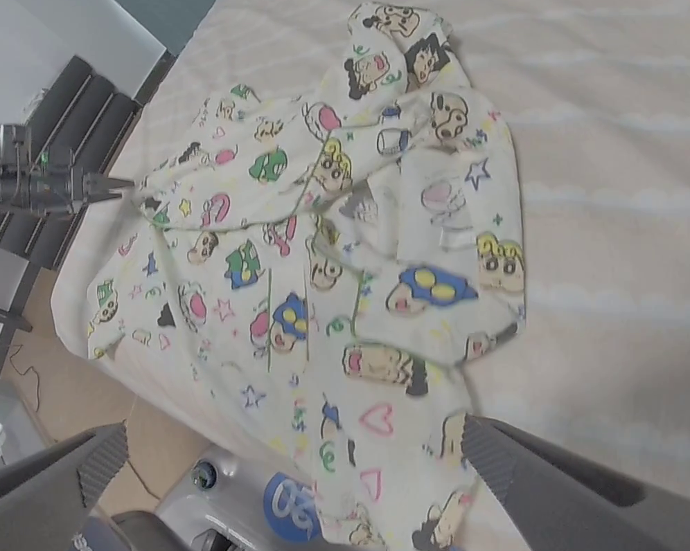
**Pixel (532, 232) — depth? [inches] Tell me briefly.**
Looks like 9.7 in.

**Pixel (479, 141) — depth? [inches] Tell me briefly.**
Looks like 11.1 in.

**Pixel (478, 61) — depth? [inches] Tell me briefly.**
Looks like 12.7 in.

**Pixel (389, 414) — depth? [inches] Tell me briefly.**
Looks like 8.9 in.

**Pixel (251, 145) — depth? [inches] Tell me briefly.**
Looks like 16.3 in.

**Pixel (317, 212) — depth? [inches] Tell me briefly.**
Looks like 13.2 in.

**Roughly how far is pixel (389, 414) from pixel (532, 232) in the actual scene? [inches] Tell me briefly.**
They're about 6.3 in apart.

